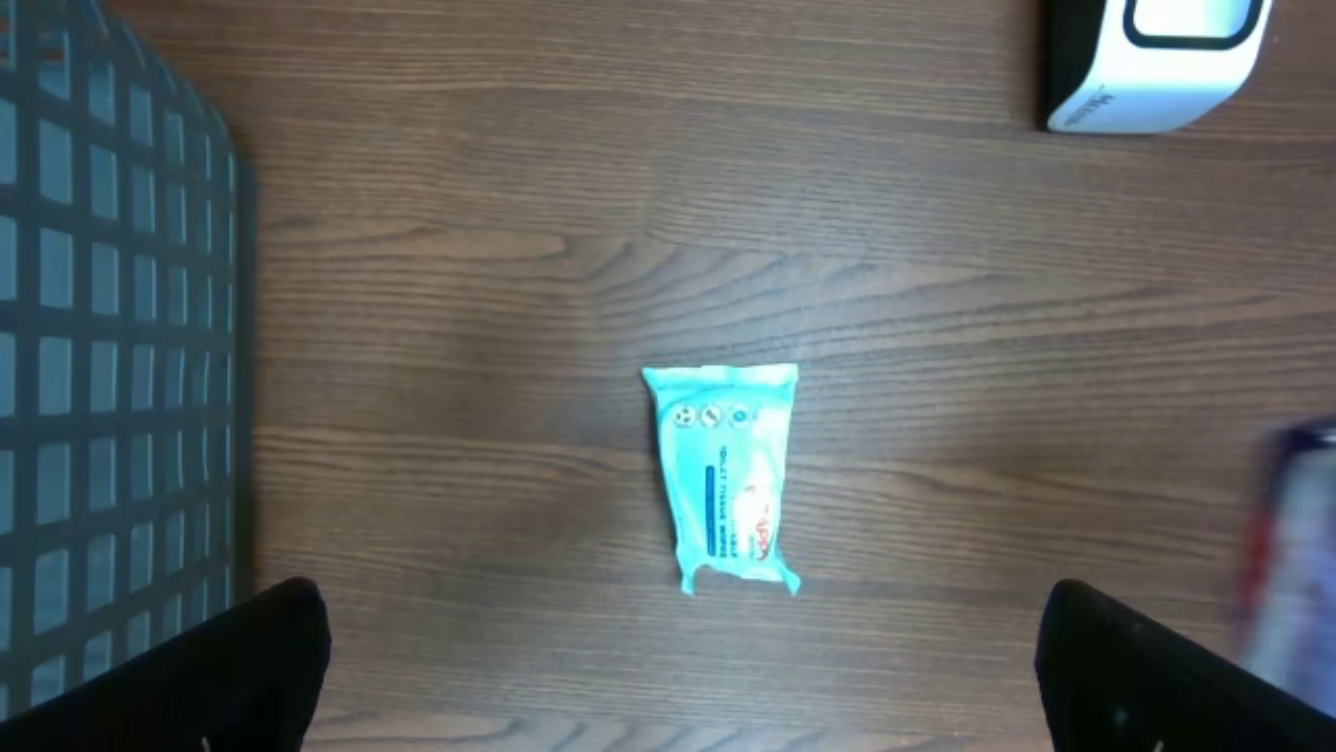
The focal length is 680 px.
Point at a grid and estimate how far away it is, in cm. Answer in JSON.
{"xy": [105, 356], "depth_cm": 25.2}
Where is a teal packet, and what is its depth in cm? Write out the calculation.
Location: (729, 479)
Opposite edges: (720, 367), (722, 571)
Span in the image = sqrt((722 - 720)^2 + (571 - 367)^2) = 204 px
Real span: about 11.5 cm
Distance = focal length * real span / span in the image = 680 * 11.5 / 204 = 38.3 cm
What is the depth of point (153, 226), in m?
0.282
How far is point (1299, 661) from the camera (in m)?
0.417
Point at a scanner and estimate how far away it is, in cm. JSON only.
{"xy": [1159, 65], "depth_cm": 35.3}
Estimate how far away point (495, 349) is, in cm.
39.9
